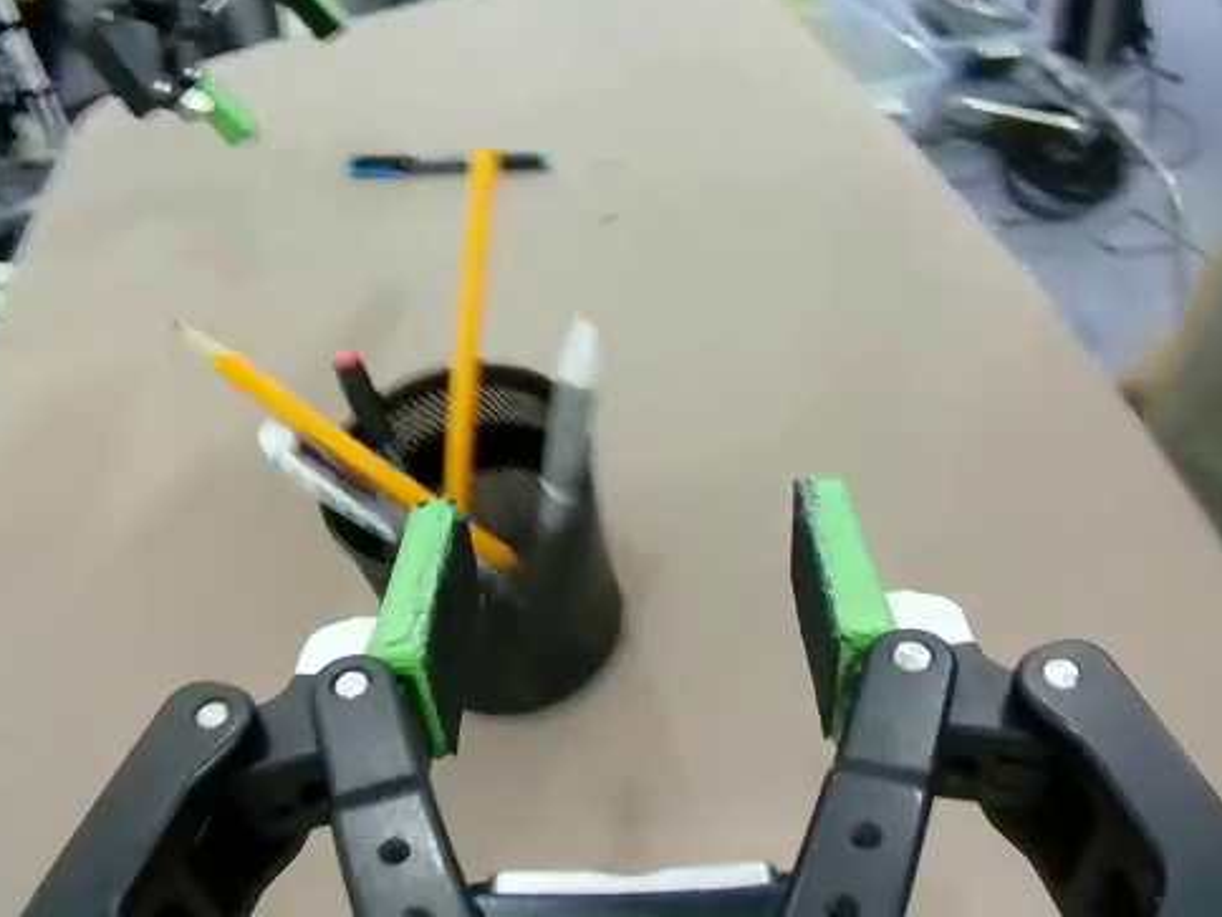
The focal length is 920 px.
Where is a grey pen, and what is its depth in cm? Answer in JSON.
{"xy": [564, 461], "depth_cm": 25.3}
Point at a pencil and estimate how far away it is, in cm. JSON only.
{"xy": [241, 367], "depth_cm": 23.7}
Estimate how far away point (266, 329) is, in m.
0.46
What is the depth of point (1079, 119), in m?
1.78
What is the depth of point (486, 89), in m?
0.62
